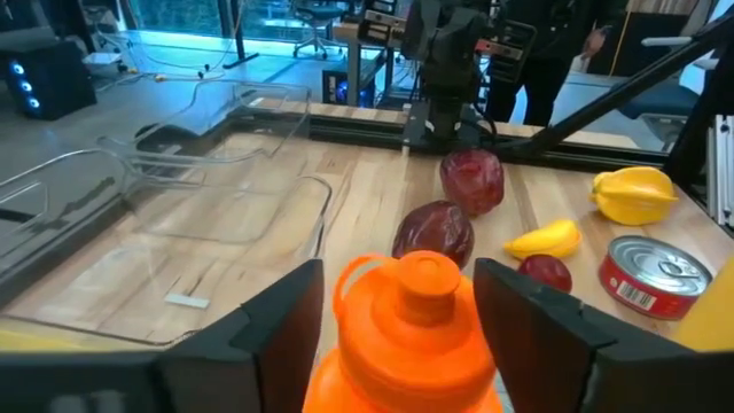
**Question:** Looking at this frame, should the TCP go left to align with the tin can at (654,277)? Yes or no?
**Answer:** No.

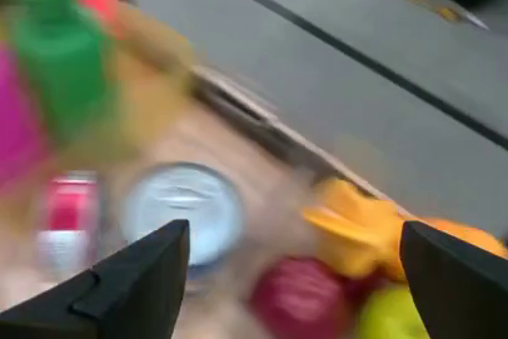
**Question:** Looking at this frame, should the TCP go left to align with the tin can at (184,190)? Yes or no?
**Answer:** Yes.

